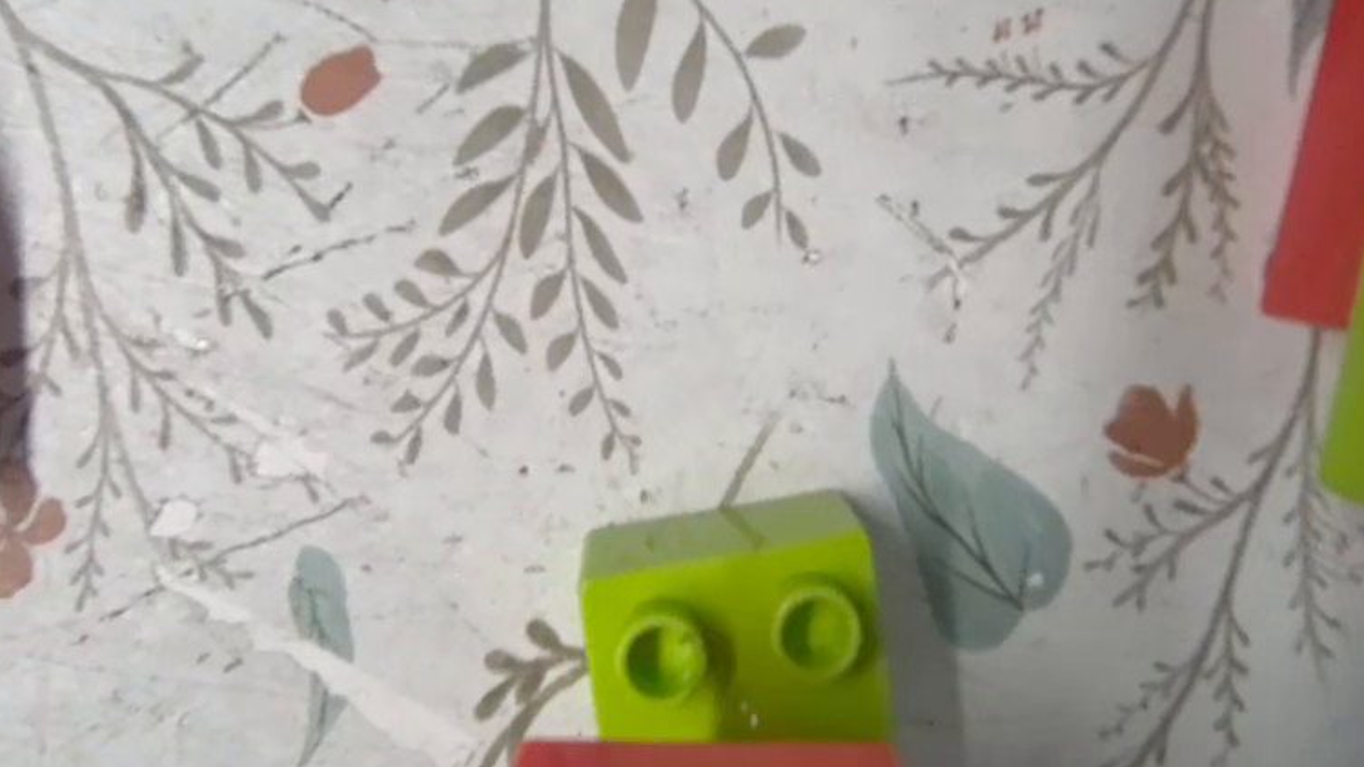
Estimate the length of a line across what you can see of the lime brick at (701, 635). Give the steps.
Real size ≈ 3.0 cm
Edge pixels: (589, 649), (878, 614)
Apparent size = √((878 − 589)² + (649 − 614)²) = 291 px
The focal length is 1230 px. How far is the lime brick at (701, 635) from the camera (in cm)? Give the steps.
Distance = focal length × real size / apparent size = 1230 × 3.0 / 291 = 12.7 cm
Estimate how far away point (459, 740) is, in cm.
14.7
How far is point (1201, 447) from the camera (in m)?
0.150
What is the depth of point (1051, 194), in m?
0.147
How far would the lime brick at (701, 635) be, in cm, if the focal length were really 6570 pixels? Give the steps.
Distance = focal length × real size / apparent size = 6570 × 3.0 / 291 = 67.7 cm
